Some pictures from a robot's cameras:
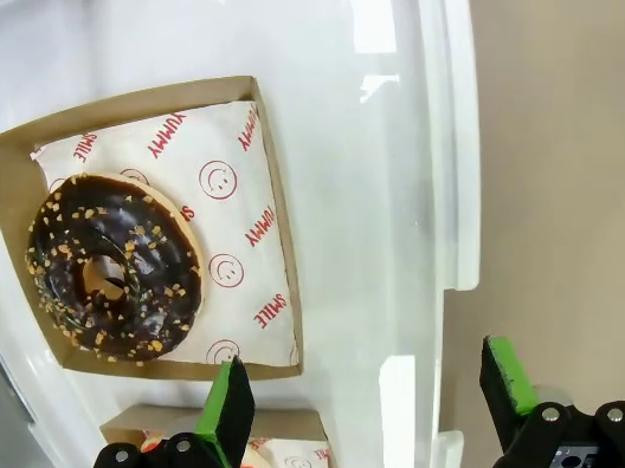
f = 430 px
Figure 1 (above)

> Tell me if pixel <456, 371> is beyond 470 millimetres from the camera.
Nope
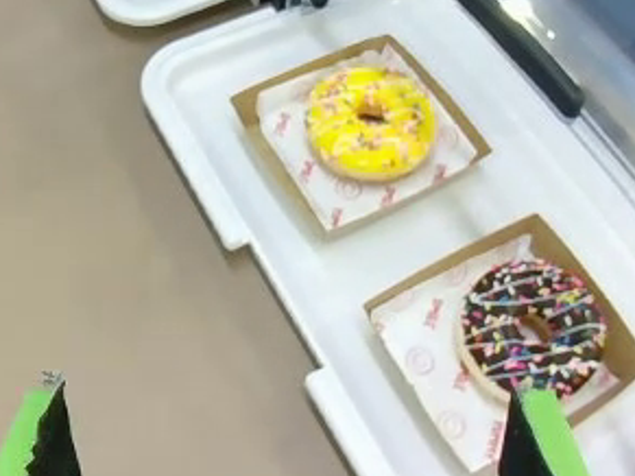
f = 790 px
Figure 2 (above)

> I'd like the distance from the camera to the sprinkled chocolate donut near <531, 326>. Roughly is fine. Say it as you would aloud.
Four hundred seventy-one millimetres
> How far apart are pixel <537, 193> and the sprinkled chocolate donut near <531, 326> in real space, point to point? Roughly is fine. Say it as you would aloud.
One hundred twenty-eight millimetres
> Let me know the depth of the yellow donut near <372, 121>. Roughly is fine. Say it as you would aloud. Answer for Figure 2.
Five hundred fifty-two millimetres
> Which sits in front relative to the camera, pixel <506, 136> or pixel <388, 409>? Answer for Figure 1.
Pixel <506, 136>
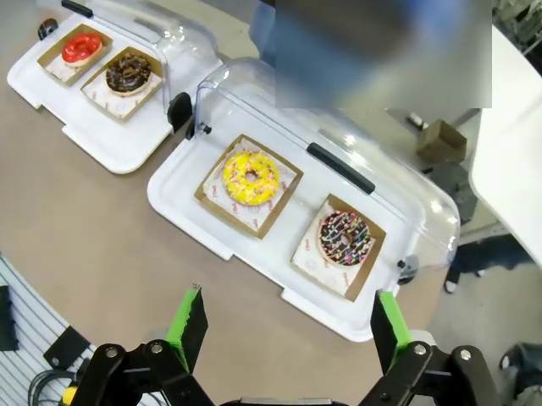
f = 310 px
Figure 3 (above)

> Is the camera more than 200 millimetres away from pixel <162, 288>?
Yep
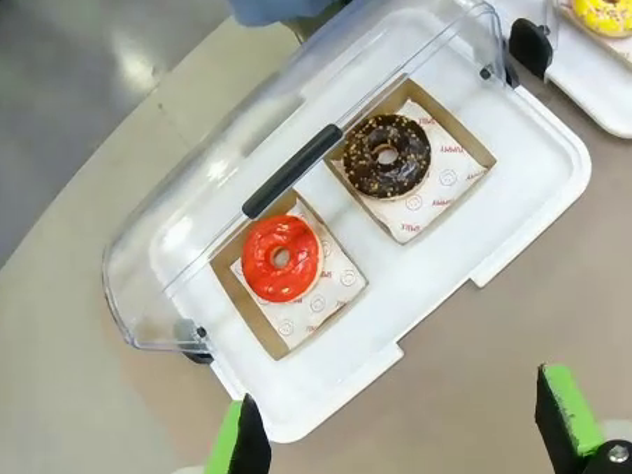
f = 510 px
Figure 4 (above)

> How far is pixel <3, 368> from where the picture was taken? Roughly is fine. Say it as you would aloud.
One thousand nine hundred twenty-two millimetres
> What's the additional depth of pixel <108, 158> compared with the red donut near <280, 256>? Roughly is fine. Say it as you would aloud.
One thousand three hundred six millimetres
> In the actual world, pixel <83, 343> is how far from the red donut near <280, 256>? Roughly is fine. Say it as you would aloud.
One thousand five hundred twenty-five millimetres
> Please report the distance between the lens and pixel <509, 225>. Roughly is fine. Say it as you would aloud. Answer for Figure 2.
Five hundred seven millimetres
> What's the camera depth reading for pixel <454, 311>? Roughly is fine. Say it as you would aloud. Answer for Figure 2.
Five hundred seven millimetres
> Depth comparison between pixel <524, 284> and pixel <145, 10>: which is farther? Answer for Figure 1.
Pixel <524, 284>
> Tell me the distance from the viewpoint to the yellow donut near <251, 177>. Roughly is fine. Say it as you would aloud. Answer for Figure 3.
Five hundred nineteen millimetres
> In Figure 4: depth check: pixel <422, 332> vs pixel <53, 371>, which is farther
Pixel <53, 371>
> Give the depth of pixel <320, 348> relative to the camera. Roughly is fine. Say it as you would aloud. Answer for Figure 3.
Four hundred seventy-five millimetres
